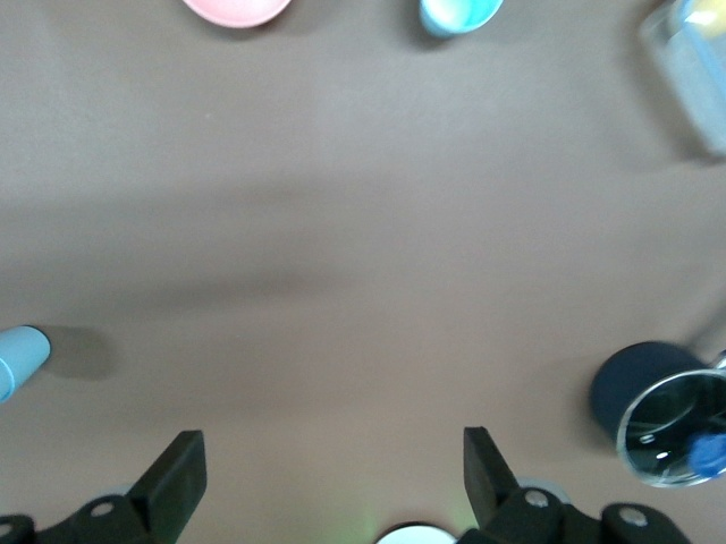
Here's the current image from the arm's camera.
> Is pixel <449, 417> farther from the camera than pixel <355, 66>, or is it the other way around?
Pixel <449, 417>.
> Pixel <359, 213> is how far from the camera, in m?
About 0.538 m.
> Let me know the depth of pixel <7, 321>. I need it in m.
About 0.576 m.
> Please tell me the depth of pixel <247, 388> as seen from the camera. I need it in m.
About 0.613 m.
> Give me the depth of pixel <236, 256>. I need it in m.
About 0.553 m.
